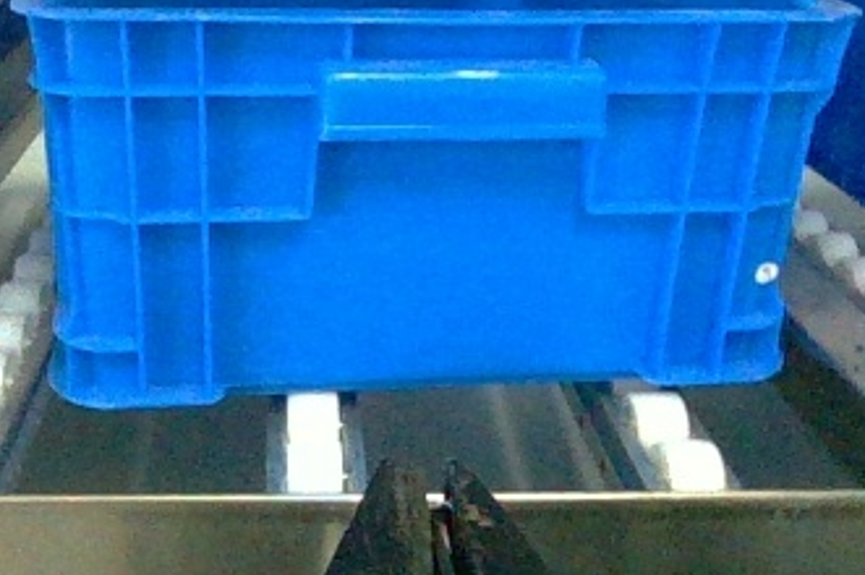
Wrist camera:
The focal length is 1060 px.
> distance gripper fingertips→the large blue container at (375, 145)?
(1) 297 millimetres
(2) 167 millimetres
1
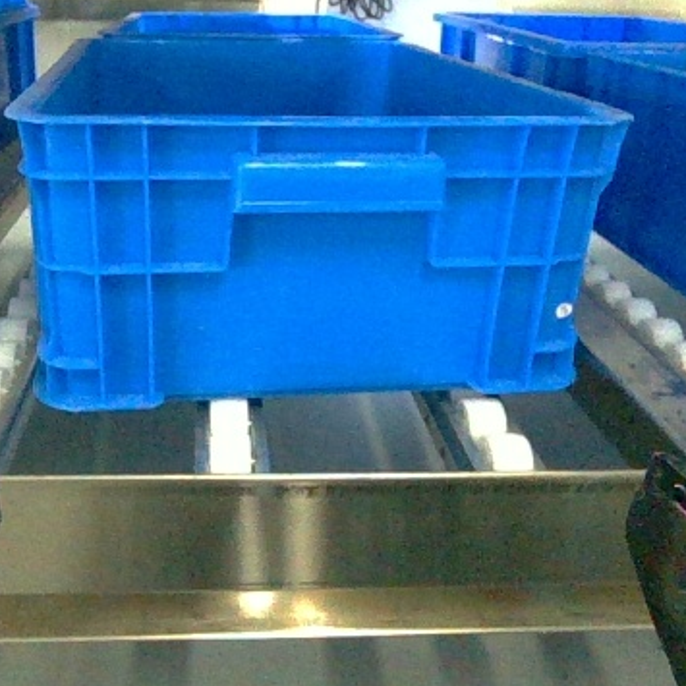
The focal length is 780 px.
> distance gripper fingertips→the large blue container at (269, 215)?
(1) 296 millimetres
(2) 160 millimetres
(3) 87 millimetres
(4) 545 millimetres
1
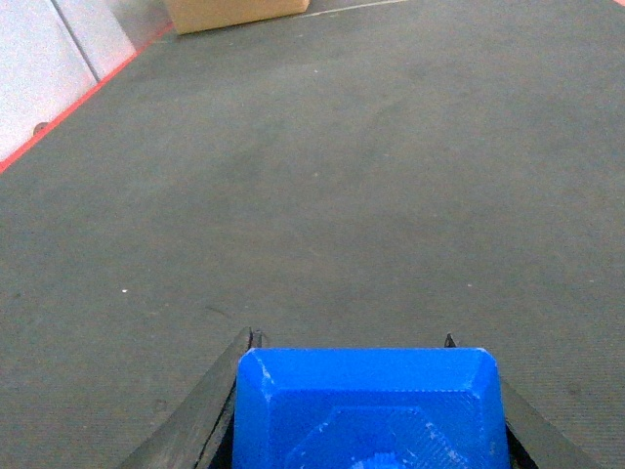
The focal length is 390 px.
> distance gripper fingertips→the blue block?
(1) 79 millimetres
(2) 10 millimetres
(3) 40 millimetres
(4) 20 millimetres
3
